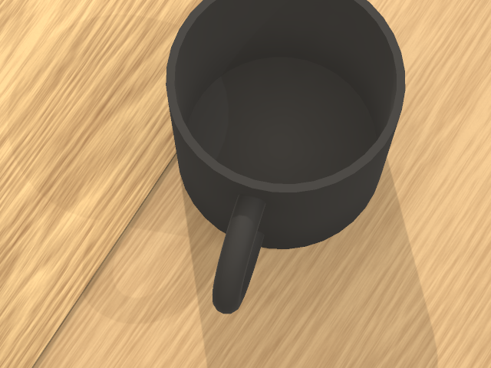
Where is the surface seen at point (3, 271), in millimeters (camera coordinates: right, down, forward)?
(-94, 34, 505)

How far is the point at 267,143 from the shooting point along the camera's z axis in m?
0.516

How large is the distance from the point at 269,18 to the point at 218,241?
9.0 centimetres

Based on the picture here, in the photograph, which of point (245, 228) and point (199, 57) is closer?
point (245, 228)

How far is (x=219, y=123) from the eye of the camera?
518mm

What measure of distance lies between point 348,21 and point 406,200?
0.270ft

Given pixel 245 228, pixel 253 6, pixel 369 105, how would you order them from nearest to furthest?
pixel 245 228
pixel 253 6
pixel 369 105

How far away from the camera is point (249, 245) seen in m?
0.441

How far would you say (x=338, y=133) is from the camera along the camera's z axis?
0.517 meters

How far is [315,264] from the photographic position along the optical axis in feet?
1.666

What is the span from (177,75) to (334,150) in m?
0.085

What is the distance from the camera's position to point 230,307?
0.453m

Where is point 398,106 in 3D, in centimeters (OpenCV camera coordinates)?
(5.2, -2.6, 44.4)

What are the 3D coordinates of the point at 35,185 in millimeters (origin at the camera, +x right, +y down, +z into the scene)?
(-83, 1, 515)

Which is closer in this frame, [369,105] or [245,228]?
[245,228]

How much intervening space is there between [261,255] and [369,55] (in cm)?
9.0

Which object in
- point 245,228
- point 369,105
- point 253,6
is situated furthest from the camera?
point 369,105

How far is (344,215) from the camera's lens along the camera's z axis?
48.7cm

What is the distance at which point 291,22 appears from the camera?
49.5 centimetres

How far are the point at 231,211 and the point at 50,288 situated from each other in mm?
82

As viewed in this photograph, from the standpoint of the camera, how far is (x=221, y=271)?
44.2cm

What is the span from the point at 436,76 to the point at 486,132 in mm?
31

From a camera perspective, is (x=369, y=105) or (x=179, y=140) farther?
(x=369, y=105)
